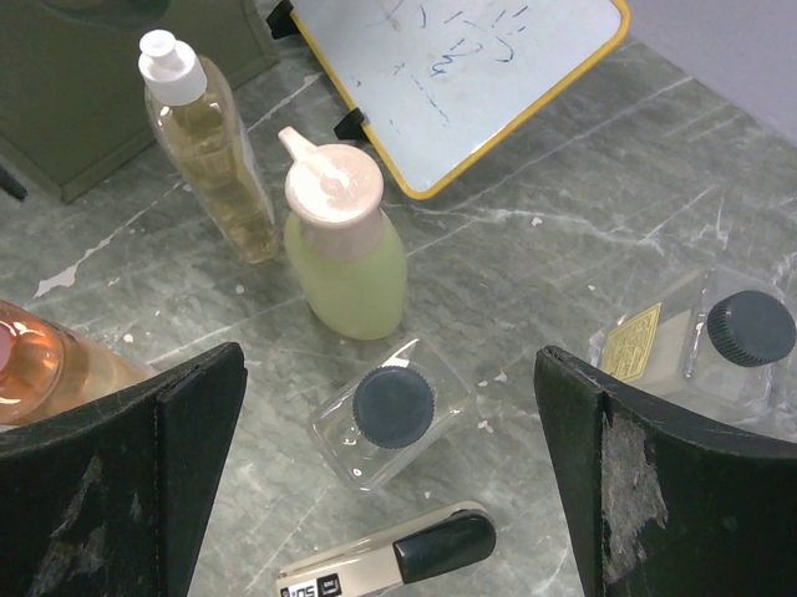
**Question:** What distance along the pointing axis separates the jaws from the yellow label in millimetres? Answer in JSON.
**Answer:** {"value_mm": 96}

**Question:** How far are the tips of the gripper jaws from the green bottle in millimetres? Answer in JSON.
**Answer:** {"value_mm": 118}

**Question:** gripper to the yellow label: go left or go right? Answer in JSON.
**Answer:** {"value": "right"}

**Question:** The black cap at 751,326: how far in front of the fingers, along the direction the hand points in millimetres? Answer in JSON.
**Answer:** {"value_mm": 53}

